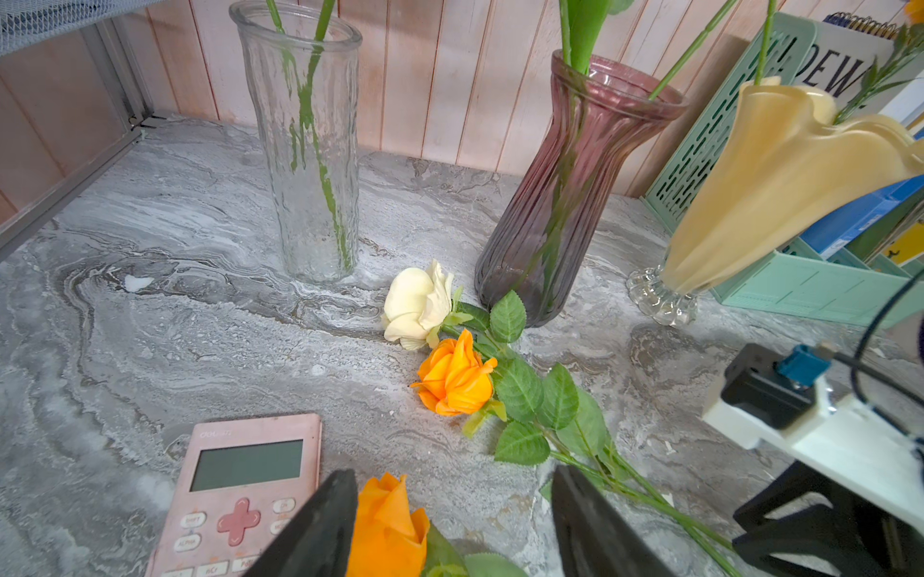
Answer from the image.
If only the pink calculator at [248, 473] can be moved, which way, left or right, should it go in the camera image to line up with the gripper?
Right

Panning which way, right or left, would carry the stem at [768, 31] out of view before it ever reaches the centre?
Left

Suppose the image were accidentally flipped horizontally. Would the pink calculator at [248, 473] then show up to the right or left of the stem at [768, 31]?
Right

